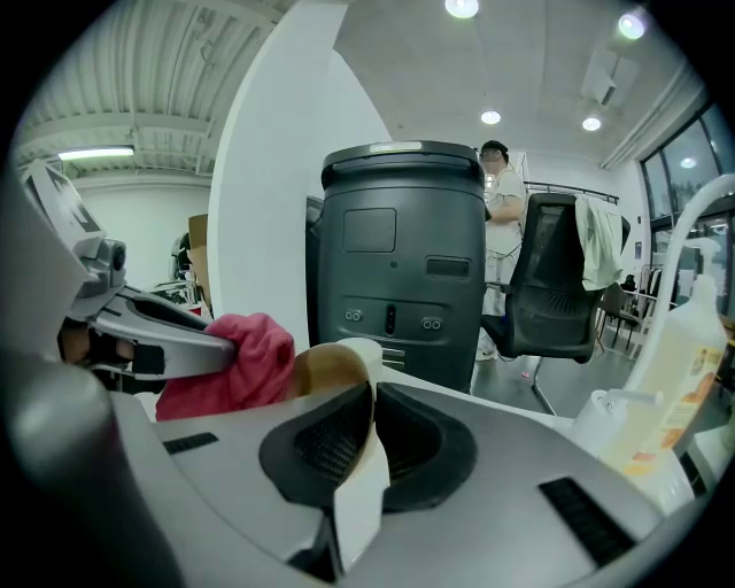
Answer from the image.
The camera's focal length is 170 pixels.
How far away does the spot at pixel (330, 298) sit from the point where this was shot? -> Around 562 millimeters.
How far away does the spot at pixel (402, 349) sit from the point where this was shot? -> Around 513 millimeters.
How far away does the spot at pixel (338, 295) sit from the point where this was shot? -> Around 548 millimeters.
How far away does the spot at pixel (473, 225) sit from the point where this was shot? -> Around 433 millimeters.
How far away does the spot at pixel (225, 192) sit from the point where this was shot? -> Around 287 millimeters.
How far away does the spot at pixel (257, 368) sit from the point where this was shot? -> Around 132 millimeters.
